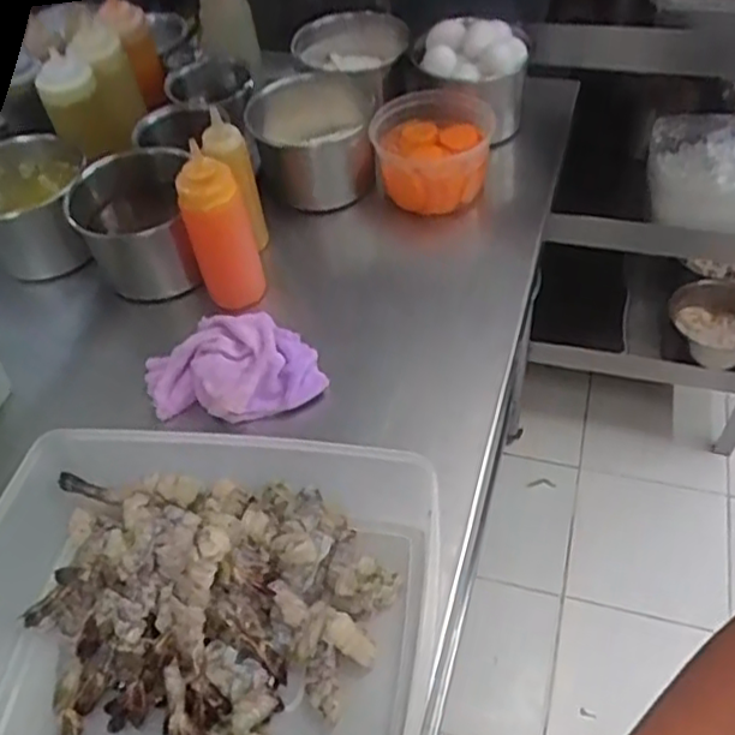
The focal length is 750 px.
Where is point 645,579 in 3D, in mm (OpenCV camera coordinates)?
(569, 434, 1538)

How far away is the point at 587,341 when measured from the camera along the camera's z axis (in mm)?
1408

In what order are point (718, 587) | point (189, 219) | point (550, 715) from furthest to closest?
point (718, 587)
point (550, 715)
point (189, 219)

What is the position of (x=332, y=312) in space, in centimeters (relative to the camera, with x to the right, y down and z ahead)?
(-4.1, -6.3, 86.9)

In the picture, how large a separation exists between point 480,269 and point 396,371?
15.3 cm

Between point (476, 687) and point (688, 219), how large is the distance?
868 mm

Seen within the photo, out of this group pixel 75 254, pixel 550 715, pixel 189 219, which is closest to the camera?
pixel 189 219

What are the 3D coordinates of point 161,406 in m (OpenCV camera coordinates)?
(-0.200, 0.038, 0.731)

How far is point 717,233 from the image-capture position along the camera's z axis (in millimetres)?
1170

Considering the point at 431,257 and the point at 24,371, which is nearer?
the point at 24,371

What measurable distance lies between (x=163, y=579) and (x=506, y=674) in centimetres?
96.6

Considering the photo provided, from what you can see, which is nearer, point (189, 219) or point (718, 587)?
point (189, 219)

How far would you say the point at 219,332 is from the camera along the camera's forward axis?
2.373ft

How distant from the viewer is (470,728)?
1.285 meters

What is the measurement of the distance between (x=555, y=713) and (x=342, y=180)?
97.3cm

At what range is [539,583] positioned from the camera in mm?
1515

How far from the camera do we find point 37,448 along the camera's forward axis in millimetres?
599

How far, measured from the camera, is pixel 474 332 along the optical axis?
814mm

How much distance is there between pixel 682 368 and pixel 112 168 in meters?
1.066

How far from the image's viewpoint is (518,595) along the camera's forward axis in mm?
1422

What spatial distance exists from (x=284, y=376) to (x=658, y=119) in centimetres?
85.2

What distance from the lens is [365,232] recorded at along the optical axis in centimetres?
88.7
